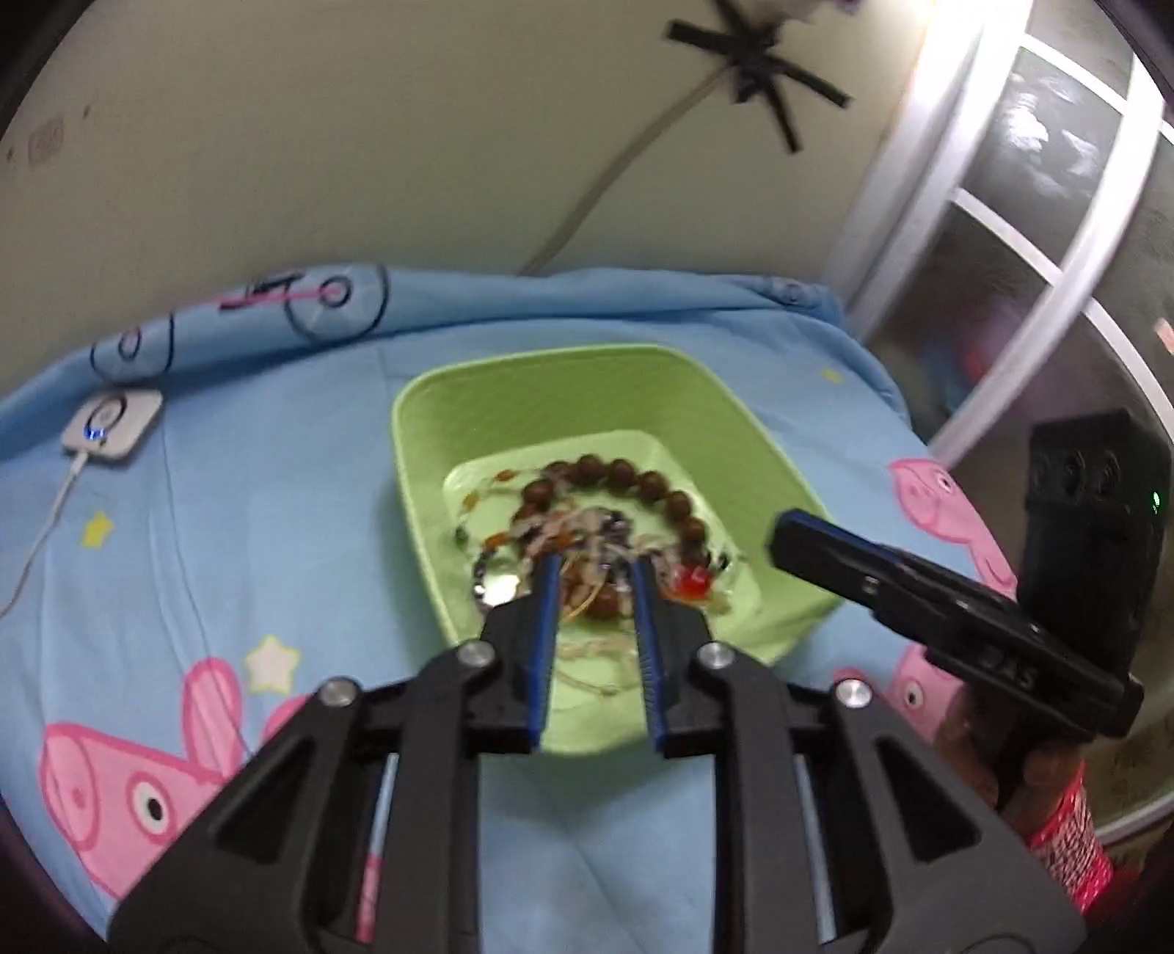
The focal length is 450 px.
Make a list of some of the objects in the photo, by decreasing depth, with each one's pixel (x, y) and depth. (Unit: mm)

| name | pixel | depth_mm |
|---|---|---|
| green plastic basket | [455, 428] | 215 |
| red bead | [694, 583] | 193 |

